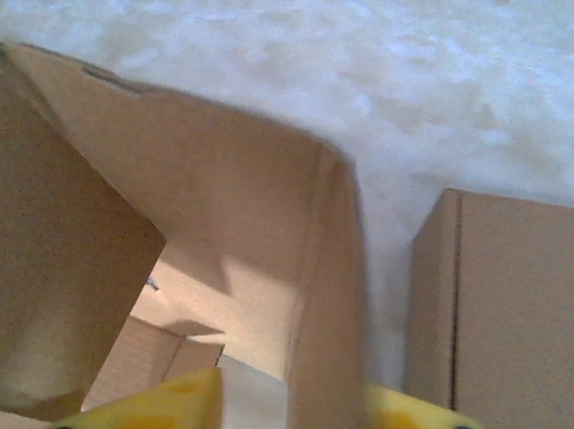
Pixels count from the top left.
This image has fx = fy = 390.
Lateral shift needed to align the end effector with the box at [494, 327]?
Right 0.080 m.

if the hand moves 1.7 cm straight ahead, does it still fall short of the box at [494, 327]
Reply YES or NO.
YES.

